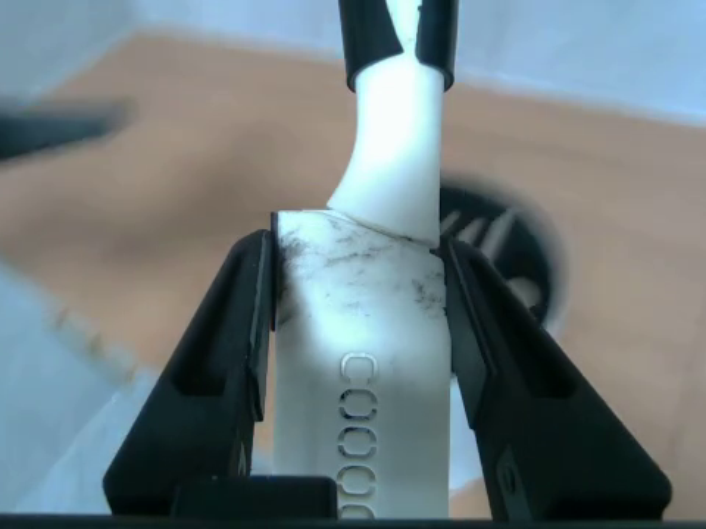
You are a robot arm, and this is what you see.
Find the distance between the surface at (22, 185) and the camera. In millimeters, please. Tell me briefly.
772 millimeters from the camera.
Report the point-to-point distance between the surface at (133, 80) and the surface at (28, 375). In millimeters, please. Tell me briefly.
Best guess: 705 millimeters.
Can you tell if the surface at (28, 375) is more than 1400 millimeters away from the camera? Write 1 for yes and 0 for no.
0
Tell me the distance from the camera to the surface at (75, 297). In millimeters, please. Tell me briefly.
Roughly 580 millimeters.
